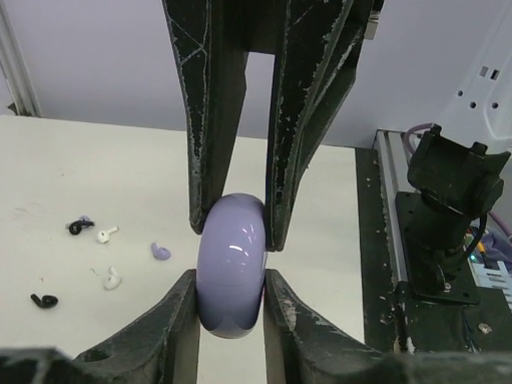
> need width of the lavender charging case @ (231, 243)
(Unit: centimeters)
Around 2 centimeters across.
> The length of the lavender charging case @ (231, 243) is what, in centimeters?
Around 5 centimeters, longest side.
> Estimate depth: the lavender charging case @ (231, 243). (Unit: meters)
I'd estimate 0.12 meters.
